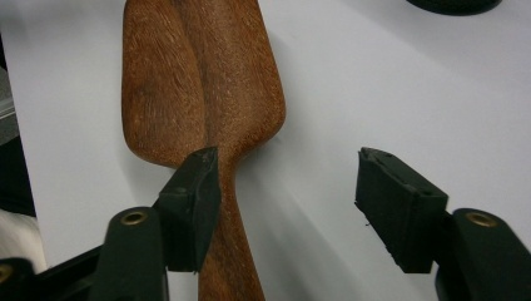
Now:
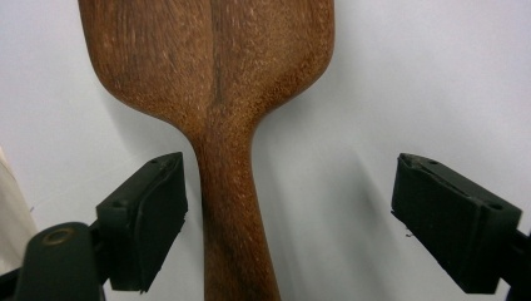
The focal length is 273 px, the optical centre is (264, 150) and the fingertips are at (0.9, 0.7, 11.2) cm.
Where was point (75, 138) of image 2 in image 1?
[97, 203]
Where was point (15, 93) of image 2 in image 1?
[56, 174]
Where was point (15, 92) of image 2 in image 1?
[56, 173]
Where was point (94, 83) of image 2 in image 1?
[118, 160]
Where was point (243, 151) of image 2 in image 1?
[227, 179]
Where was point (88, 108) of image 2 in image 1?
[111, 179]
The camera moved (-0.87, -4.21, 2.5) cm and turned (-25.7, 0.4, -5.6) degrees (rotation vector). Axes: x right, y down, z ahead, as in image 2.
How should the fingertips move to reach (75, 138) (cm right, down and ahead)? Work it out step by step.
Match in image 1: (97, 203)
Lens distortion: small
Without the rotation = (97, 203) rotated by (25.7, -0.4, 5.6) degrees = (91, 61)
Disparity in y = 61 − 138 = -77 px
Pixels from centre = 61 − 150 = -89 px
Depth = (focal length × move down − pixels from centre × move ahead) / disparity = (273 × (-4.21) − (-89) × 2.5) / (-77) = (-1149.33 − (-222.5)) / (-77) = -926.83 / (-77) = 12.0 cm
Right of the camera = (x − centre x) × depth / focal length = (75 − 264) × 12.0 / 273 = -8.3 cm
Down from the camera = (y − centre y) × depth / focal length = (138 − 150) × 12.0 / 273 = -0.5 cm
From the fingertips = (right, down, depth) − fingertips = (-8.3, -0.5, 12.0) − (0.9, 0.7, 11.2) = (-9.2, -1.2, 0.8) cm
Between the fingers? no
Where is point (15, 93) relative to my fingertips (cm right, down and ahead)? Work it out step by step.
Match in image 1: (56, 174)
Lens distortion: small
Without the rotation = (56, 174) rotated by (25.7, -0.4, 5.6) degrees = (40, 24)
Disparity in y = 24 − 93 = -69 px
Pixels from centre = 24 − 150 = -126 px
Depth = (focal length × move down − pixels from centre × move ahead) / disparity = (273 × (-4.21) − (-126) × 2.5) / (-69) = (-1149.33 − (-315)) / (-69) = -834.33 / (-69) = 12.1 cm
Right of the camera ≈ -11.2 cm
Down from the camera ≈ -2.5 cm
From the fingertips = (right, down, depth) − fingertips = (-11.2, -2.5, 12.1) − (0.9, 0.7, 11.2) = (-12.1, -3.2, 0.9) cm
Between the fingers? no
